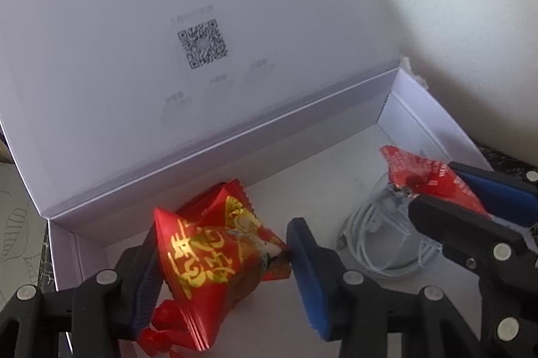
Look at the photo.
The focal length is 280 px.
[request] Printing this photo line by line beginning at the top, would the QR code start printing earlier than the snack packet at (222, 251)?
[reply] Yes
[request] Using top-left origin pixel coordinates, which of the QR code or the snack packet at (222, 251) has the maximum vertical coordinate?
[reply] The snack packet
